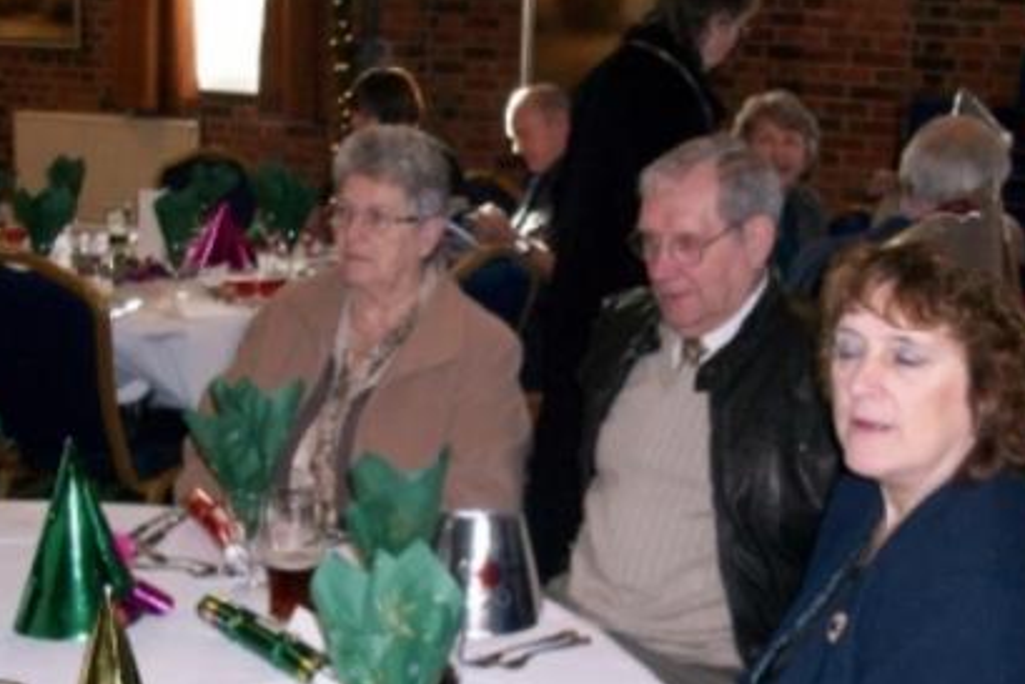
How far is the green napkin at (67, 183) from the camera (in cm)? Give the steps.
Opposite edges: (80, 157), (69, 205)
Actual size ≈ 15.1 cm
Size in the image = √((80 − 69)² + (205 − 157)²) = 49 px
Focal length ≈ 1560 px
Depth = focal length × actual size / size in the image = 1560 × 15.1 / 49 = 480.7 cm
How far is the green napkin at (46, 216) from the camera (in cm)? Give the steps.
Opposite edges: (45, 186), (45, 255)
Actual size ≈ 19.4 cm
Size in the image = 255 − 186 = 69 px
Depth = focal length × actual size / size in the image = 1560 × 19.4 / 69 = 438.6 cm
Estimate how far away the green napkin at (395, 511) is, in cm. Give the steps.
Opposite edges: (371, 453), (371, 560)
Actual size ≈ 12.4 cm
Size in the image = 560 − 453 = 107 px
Depth = focal length × actual size / size in the image = 1560 × 12.4 / 107 = 180.8 cm
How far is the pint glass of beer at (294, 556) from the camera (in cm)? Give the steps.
Opposite edges: (289, 490), (289, 622)
Actual size ≈ 16.8 cm
Size in the image = 622 − 490 = 132 px
Depth = focal length × actual size / size in the image = 1560 × 16.8 / 132 = 198.5 cm
